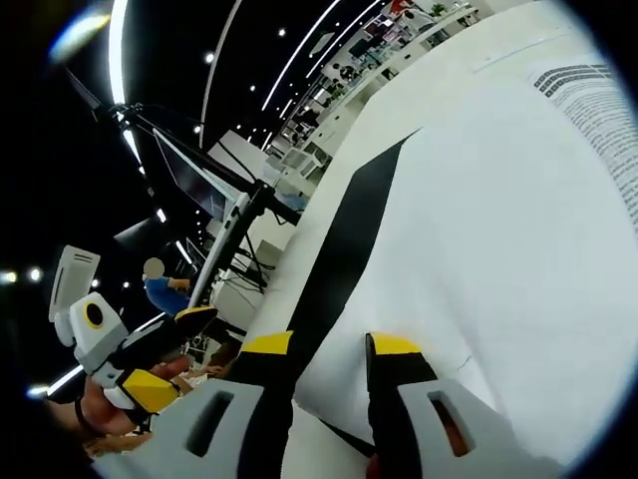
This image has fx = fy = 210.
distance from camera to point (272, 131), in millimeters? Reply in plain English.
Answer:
The camera is separated from point (272, 131) by 4767 mm.
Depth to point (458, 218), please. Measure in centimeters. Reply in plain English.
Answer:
From the viewpoint of this photo, point (458, 218) is 11.3 cm away.
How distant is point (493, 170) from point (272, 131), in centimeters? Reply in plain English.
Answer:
The actual distance between point (272, 131) and point (493, 170) is close to 568.8 cm.
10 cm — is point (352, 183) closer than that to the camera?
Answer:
No.
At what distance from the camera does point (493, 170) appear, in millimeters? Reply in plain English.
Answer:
Looking through the camera, point (493, 170) is about 98 mm away.
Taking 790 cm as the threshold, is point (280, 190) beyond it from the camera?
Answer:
No.
